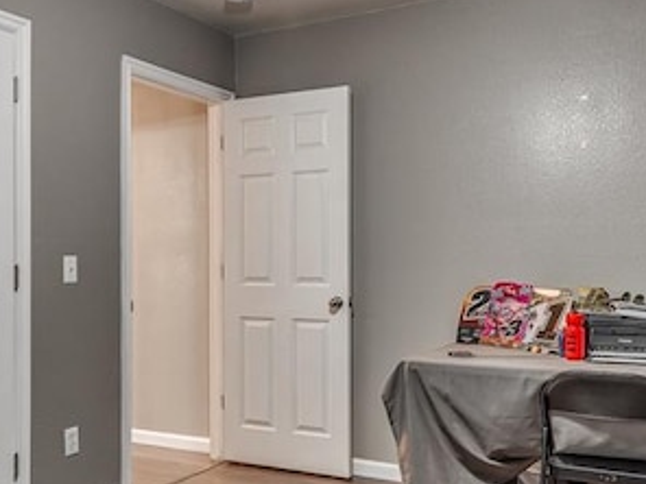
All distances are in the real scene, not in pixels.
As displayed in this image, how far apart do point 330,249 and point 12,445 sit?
186cm

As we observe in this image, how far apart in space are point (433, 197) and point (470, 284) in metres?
0.51

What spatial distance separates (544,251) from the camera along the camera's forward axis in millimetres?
3590

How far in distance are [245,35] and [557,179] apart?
2080 millimetres

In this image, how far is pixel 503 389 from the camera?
2883mm

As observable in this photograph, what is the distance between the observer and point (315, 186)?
402 centimetres

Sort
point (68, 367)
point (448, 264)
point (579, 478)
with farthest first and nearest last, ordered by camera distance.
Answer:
point (448, 264)
point (68, 367)
point (579, 478)

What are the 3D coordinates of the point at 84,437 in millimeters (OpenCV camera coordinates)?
(-1111, 911, 3288)

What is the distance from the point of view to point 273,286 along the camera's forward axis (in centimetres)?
412

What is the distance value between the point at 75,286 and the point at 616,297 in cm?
252

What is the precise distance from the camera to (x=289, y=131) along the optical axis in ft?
13.5

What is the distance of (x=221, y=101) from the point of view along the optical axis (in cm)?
433

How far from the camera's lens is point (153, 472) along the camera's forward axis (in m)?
4.05

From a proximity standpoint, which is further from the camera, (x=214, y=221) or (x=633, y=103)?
(x=214, y=221)

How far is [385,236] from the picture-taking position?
158 inches

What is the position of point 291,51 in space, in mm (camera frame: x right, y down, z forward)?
(-188, -1113, 4326)

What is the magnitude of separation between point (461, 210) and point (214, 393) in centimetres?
183

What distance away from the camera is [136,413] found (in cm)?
472

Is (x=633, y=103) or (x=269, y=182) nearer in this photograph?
(x=633, y=103)

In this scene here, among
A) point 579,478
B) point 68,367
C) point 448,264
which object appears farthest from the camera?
point 448,264

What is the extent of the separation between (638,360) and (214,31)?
2.94 meters

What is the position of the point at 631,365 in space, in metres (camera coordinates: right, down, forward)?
(1.23, 0.49, 2.86)
